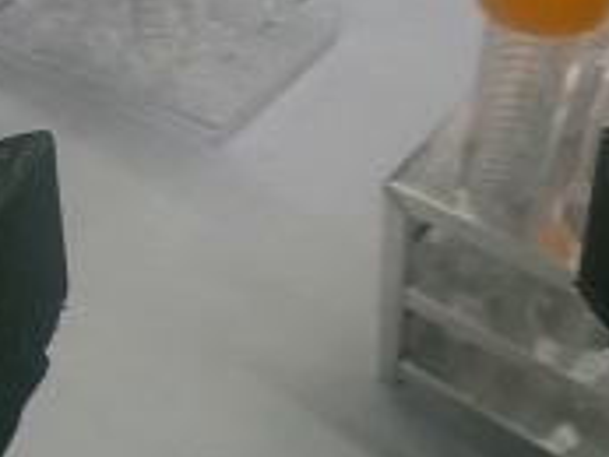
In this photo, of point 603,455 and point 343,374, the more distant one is point 343,374.
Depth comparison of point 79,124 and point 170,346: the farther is point 79,124.
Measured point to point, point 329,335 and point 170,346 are 4.6 centimetres apart.
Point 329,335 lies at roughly 22.2 centimetres from the camera.
